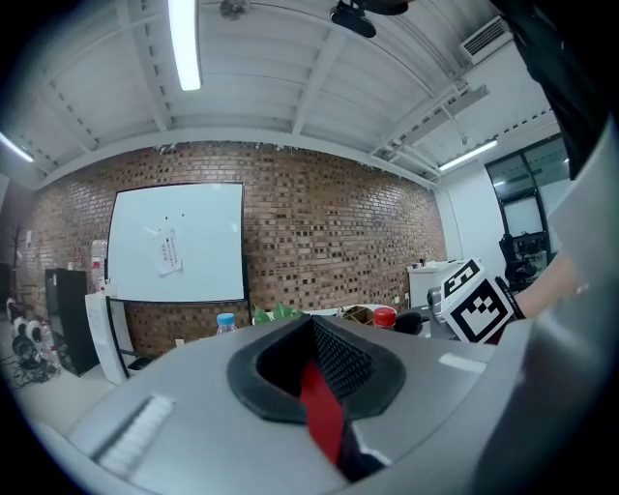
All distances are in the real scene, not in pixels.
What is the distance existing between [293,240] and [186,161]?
1.475 metres

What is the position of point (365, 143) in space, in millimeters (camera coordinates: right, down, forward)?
(958, -1783, 2154)

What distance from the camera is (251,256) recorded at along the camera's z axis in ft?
4.286

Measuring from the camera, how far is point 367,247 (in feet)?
5.967

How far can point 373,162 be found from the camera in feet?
7.104

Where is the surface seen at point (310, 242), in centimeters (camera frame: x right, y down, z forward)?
(0.9, -3.6, 154.5)

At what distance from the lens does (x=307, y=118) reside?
1626 millimetres

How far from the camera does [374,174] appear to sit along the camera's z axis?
84.21 inches

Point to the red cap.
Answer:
(384, 316)

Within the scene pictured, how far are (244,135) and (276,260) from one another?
5.109 feet

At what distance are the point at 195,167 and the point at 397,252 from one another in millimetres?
2846

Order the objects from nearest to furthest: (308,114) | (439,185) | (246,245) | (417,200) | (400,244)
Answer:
1. (246,245)
2. (308,114)
3. (400,244)
4. (417,200)
5. (439,185)

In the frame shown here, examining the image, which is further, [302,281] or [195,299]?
[302,281]

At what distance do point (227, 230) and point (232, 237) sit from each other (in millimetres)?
63

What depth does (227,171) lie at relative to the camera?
52.14 inches

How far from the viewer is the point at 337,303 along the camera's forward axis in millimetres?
1552

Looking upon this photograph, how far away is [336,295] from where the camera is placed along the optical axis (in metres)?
1.561

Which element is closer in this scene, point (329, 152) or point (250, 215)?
point (250, 215)
